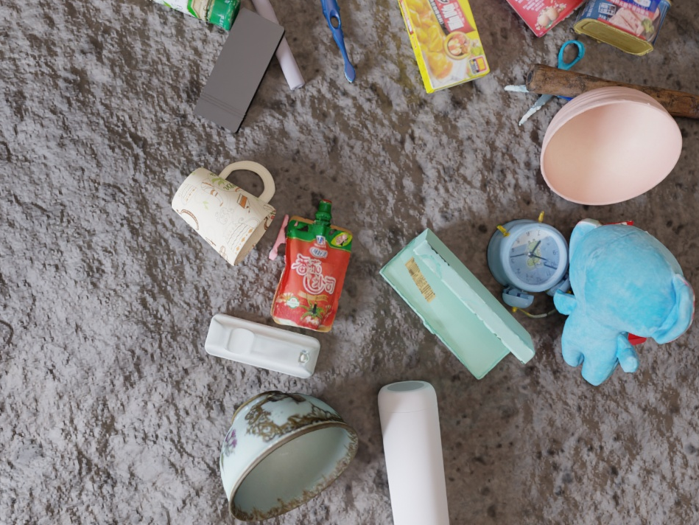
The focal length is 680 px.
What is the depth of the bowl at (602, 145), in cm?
78.9
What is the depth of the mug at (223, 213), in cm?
78.0
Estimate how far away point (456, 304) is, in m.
0.77
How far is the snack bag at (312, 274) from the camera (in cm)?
79.9
